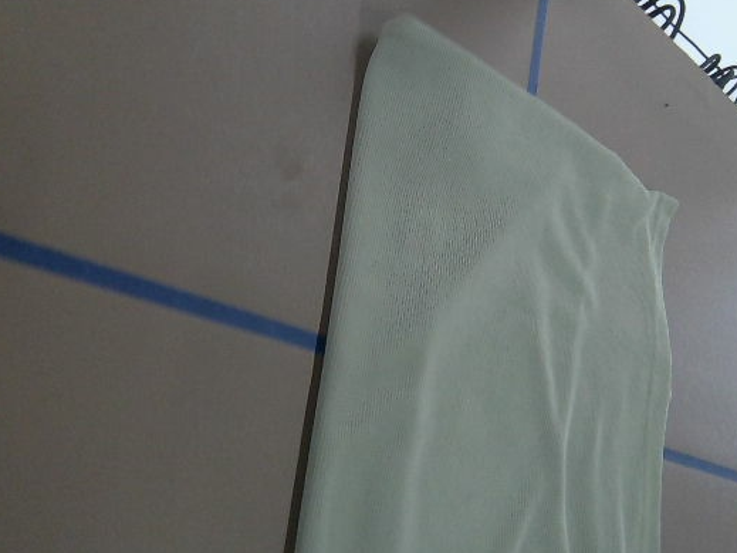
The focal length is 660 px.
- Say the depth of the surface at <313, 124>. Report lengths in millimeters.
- 361 mm
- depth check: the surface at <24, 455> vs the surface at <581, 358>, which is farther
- the surface at <581, 358>
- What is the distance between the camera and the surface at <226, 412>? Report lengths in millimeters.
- 308 mm
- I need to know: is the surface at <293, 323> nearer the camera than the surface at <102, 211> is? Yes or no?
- no
